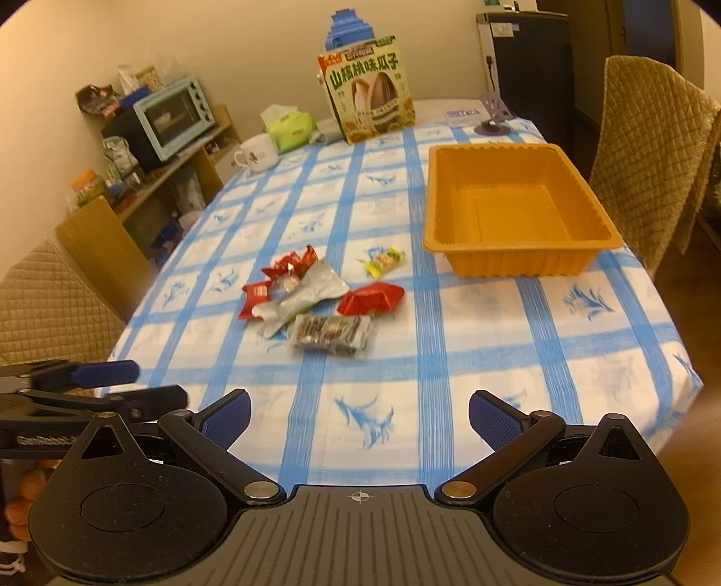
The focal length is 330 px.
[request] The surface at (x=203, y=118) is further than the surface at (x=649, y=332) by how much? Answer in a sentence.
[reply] In this image, the surface at (x=203, y=118) is behind the surface at (x=649, y=332) by roughly 105.3 cm.
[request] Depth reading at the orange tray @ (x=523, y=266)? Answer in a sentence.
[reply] The orange tray @ (x=523, y=266) lies at roughly 33.4 cm from the camera.
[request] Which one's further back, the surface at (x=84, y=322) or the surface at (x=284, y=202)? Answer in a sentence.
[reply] Between the surface at (x=84, y=322) and the surface at (x=284, y=202), the more distant from the lens is the surface at (x=84, y=322).
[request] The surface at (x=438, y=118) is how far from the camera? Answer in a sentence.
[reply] The distance between the camera and the surface at (x=438, y=118) comes out to 77.1 cm.
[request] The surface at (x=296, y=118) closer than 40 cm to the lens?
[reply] no
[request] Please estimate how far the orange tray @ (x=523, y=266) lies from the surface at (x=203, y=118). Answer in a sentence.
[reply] Measured in 3D, the distance from the orange tray @ (x=523, y=266) to the surface at (x=203, y=118) is 161.3 cm.
